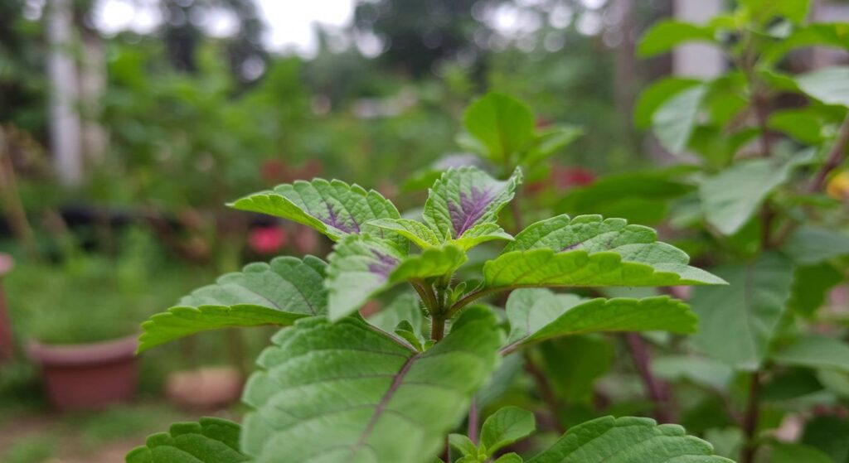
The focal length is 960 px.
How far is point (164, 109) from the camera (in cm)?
207.7
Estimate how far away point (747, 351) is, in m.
0.906
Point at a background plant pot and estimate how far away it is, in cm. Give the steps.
Position in the image: (87, 372)
Opposite edges: (42, 372), (138, 372)
Apparent size = 138 - 42 = 96 px
Actual size ≈ 21.6 cm
Distance = focal length · actual size / apparent size = 960 · 21.6 / 96 = 216.0 cm
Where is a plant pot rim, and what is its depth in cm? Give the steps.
Position in the image: (83, 352)
Opposite edges: (30, 354), (138, 347)
Apparent size = √((138 - 30)² + (354 - 347)²) = 108 px
Actual size ≈ 24.4 cm
Distance = focal length · actual size / apparent size = 960 · 24.4 / 108 = 216.9 cm
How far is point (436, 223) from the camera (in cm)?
79.3
